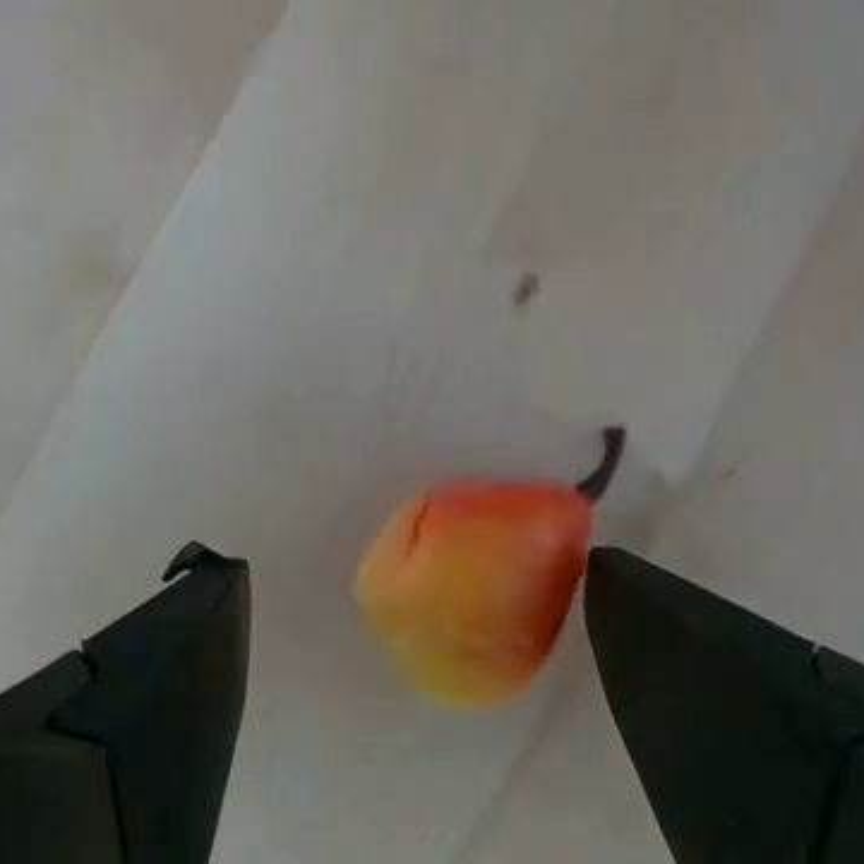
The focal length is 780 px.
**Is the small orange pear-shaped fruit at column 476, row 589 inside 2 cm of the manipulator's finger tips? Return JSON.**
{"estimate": true}

